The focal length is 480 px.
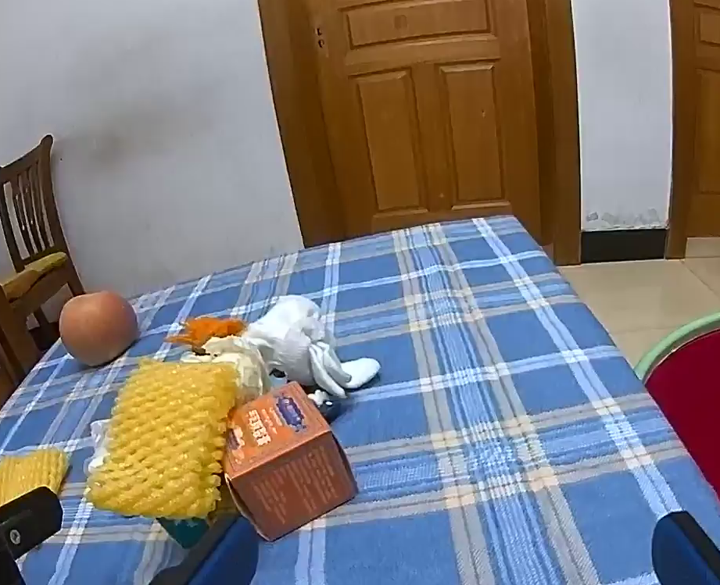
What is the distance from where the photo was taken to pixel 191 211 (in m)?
1.714

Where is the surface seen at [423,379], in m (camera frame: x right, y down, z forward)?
(0.037, 0.051, 0.276)

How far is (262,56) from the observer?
1.455 meters

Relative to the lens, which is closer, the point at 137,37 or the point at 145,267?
the point at 137,37

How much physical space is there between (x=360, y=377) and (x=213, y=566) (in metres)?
0.200

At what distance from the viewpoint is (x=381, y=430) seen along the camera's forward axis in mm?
245

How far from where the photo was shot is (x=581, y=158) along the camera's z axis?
58.10 inches

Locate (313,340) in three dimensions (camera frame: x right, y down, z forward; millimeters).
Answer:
(-27, 27, 278)

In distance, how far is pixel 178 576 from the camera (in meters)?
0.074

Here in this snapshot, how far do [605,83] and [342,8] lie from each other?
0.963m

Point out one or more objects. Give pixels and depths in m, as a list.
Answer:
- orange carton [291,462]: 0.185 m
- apple [98,327]: 0.386 m

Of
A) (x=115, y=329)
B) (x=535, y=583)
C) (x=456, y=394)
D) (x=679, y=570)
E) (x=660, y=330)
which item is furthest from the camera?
(x=660, y=330)

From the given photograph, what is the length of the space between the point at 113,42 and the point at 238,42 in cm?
51.3

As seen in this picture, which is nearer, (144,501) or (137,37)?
(144,501)

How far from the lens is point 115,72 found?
1.487 meters

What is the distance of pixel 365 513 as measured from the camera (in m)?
0.197

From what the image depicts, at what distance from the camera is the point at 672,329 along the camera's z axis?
1.178 m

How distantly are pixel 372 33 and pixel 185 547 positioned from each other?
1776 millimetres
